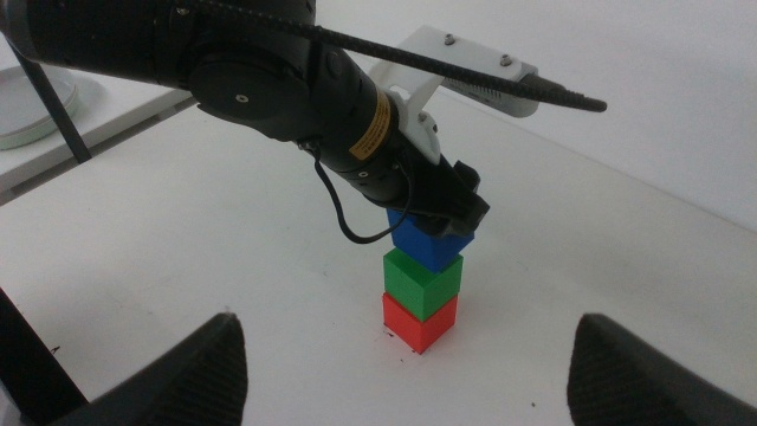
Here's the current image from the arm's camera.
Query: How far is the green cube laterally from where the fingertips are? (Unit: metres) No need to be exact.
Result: Right: 0.03 m
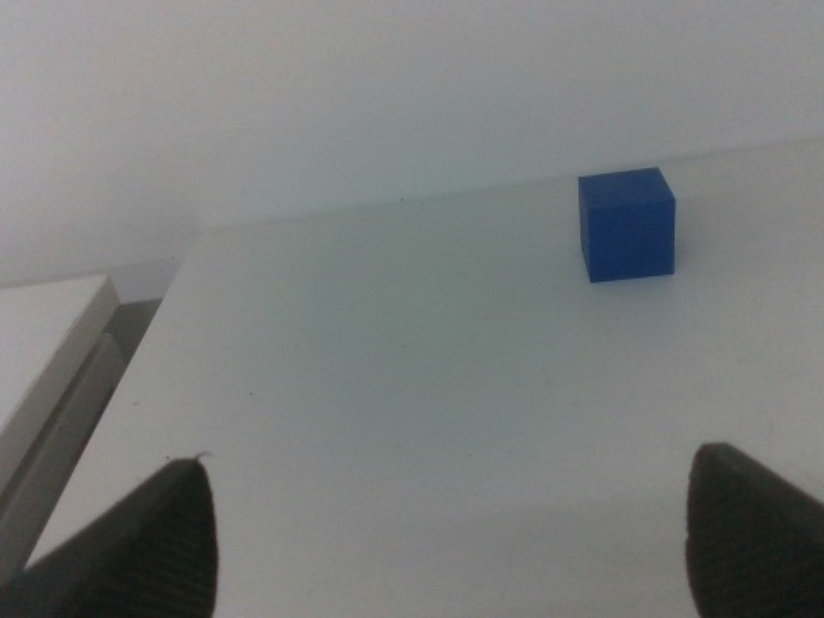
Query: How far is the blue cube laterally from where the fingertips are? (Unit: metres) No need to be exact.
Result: Right: 0.11 m
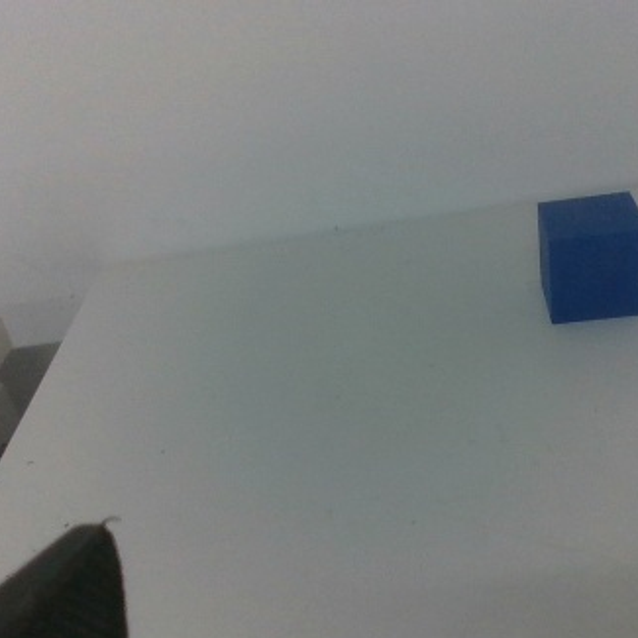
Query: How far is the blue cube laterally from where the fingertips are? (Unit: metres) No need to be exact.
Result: Right: 0.11 m
